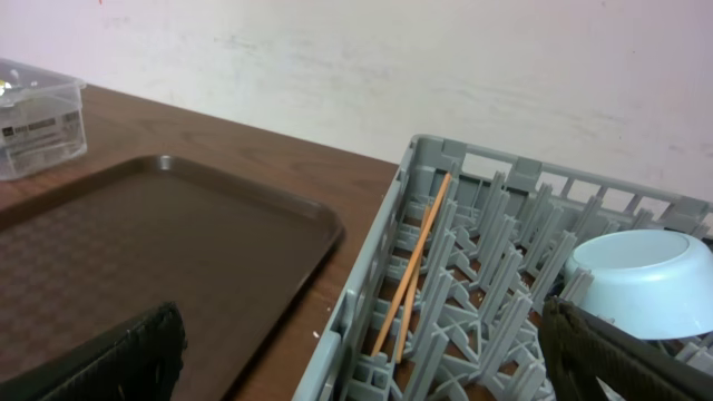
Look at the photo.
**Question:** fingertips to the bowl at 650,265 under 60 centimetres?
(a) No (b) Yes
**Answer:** (b)

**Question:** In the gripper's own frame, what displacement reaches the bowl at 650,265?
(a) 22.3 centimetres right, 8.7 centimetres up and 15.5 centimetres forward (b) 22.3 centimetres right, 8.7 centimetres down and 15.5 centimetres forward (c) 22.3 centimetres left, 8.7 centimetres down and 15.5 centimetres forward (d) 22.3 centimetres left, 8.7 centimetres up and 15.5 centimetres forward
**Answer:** (b)

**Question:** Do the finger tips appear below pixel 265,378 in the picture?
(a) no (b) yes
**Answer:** (a)

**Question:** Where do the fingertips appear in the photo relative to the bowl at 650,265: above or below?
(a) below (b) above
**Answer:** (a)

